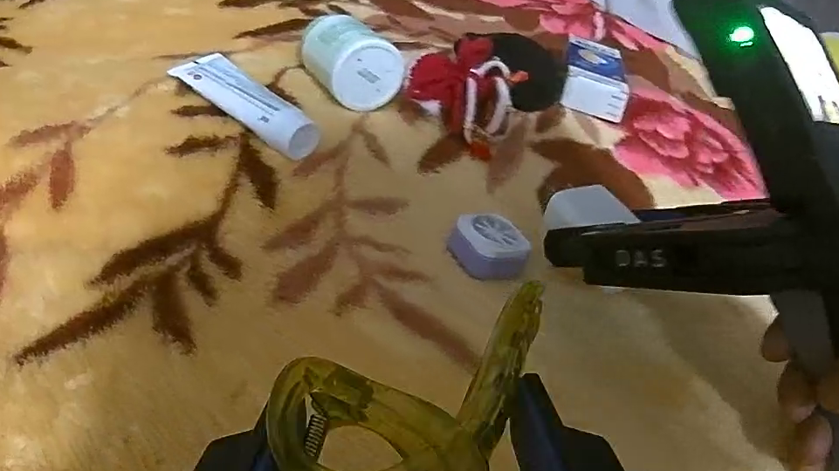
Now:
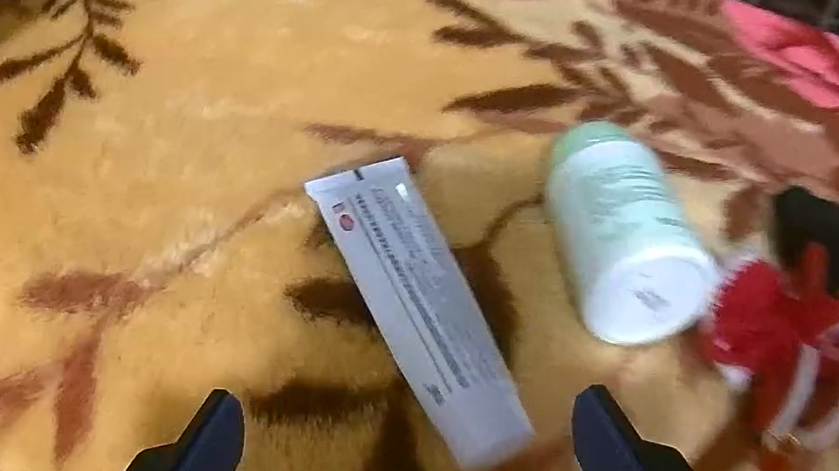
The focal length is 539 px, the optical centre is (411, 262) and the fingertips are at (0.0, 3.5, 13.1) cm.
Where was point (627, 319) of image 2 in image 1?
[359, 92]
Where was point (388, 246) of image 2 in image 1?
[223, 79]
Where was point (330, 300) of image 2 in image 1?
[197, 111]
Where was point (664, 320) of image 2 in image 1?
[382, 91]
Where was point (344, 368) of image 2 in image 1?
[213, 131]
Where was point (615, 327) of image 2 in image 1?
[354, 99]
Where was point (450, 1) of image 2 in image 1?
out of view
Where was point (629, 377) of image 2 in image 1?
[371, 122]
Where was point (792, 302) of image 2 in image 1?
[452, 61]
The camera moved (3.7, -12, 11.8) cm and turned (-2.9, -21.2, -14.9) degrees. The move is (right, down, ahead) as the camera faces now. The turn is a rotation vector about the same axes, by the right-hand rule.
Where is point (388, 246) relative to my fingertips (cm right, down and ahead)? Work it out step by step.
Match in image 1: (223, 79)
Lens distortion: too large to triangulate
Depth by eye ≈ 16.5 cm
Right of the camera = (x − centre x) × depth ÷ focal length = (388 − 411) × 16.5 ÷ 539 = -0.7 cm
Down from the camera = (y − centre y) × depth ÷ focal length = (246 − 262) × 16.5 ÷ 539 = -0.5 cm
From the fingertips = (right, down, depth) − fingertips = (-0.7, -0.5, 16.5) − (0.0, 3.5, 13.1) = (-0.7, -4.0, 3.4) cm
Is that point where the fingertips would close? no
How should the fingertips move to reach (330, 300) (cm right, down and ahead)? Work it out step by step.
Match in image 1: (197, 111)
Lens distortion: too large to triangulate
Depth by eye ≈ 16.3 cm
Right of the camera = (x − centre x) × depth ÷ focal length = (330 − 411) × 16.3 ÷ 539 = -2.4 cm
Down from the camera = (y − centre y) × depth ÷ focal length = (300 − 262) × 16.3 ÷ 539 = 1.1 cm
From the fingertips = (right, down, depth) − fingertips = (-2.4, 1.1, 16.3) − (0.0, 3.5, 13.1) = (-2.4, -2.4, 3.2) cm
Is that point where the fingertips would close? no
